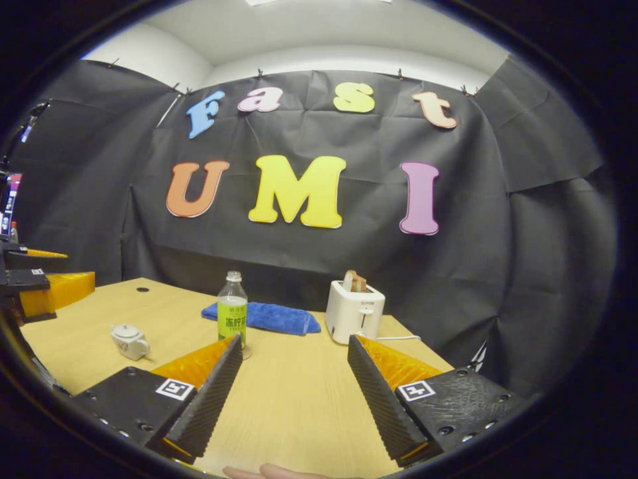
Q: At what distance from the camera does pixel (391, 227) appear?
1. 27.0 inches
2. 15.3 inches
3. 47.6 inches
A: 1. 27.0 inches
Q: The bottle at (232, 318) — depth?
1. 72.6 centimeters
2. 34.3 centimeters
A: 2. 34.3 centimeters
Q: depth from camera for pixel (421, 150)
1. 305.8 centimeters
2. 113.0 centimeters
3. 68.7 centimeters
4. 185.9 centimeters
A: 3. 68.7 centimeters
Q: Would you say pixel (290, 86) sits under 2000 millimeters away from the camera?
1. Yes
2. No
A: 1. Yes
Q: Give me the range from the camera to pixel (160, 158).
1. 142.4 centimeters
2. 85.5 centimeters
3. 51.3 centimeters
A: 2. 85.5 centimeters
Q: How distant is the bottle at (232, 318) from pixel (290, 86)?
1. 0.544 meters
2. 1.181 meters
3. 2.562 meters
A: 2. 1.181 meters
